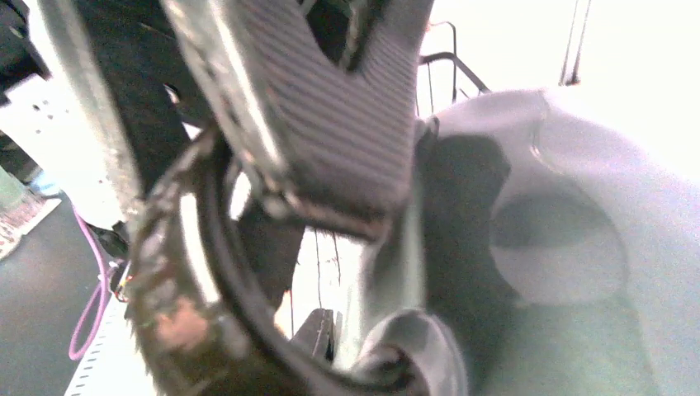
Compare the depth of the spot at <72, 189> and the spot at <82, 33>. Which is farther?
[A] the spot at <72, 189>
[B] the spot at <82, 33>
A
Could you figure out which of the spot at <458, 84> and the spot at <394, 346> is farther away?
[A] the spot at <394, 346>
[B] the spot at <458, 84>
B
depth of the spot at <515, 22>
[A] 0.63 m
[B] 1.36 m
A
